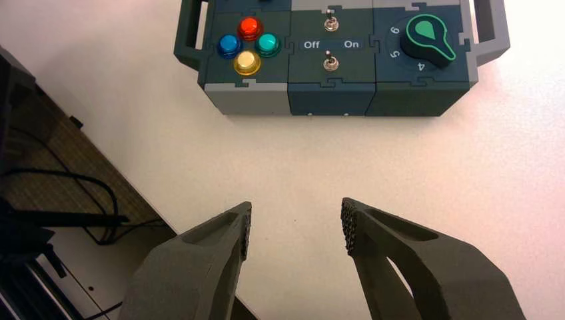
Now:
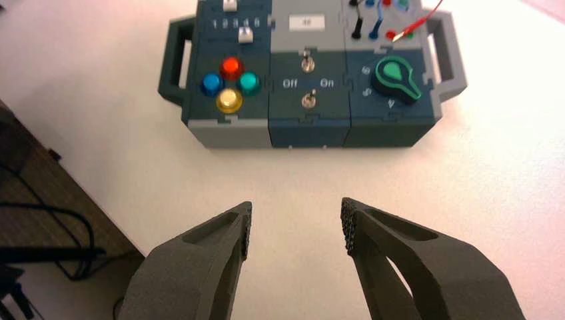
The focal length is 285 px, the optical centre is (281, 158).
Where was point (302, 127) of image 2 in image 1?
[324, 91]
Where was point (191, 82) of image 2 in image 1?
[208, 43]
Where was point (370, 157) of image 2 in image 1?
[395, 125]
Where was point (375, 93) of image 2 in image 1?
[404, 55]
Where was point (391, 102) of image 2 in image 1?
[421, 65]
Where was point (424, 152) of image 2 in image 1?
[454, 121]
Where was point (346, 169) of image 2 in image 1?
[368, 137]
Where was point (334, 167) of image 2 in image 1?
[356, 135]
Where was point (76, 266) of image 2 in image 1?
[103, 231]
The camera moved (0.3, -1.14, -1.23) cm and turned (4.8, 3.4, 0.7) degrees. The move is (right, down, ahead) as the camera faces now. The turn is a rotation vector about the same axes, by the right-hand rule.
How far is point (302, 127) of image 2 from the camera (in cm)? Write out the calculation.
Same point in image 1: (324, 91)
Lens distortion: small
Corrected for the turn = (324, 91) rotated by (-4.8, -3.4, -0.7) degrees = (306, 116)
Shift in y = 116 - 127 = -11 px
Pixels from centre = 116 - 158 = -42 px
Depth = (focal length * move down - pixels from centre * move ahead) / shift = (285 * (-1.14) - (-42) * (-1.23)) / (-11) = (-324.9 - 51.66) / (-11) = -376.56 / (-11) = 34.2 cm
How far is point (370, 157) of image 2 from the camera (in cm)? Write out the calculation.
Same point in image 1: (395, 125)
Lens distortion: small
Corrected for the turn = (395, 125) rotated by (-4.8, -3.4, -0.7) degrees = (375, 148)
Shift in y = 148 - 157 = -9 px, too small to triangulate
Depth by eye ≈ 41.1 cm
